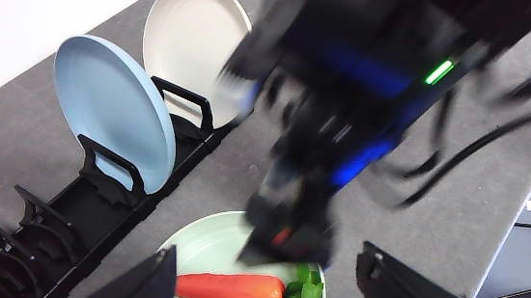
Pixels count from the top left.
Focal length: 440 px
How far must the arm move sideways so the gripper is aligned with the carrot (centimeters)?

left: 1.7 cm

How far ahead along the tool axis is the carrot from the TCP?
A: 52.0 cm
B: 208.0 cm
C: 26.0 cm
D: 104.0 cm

C: 26.0 cm

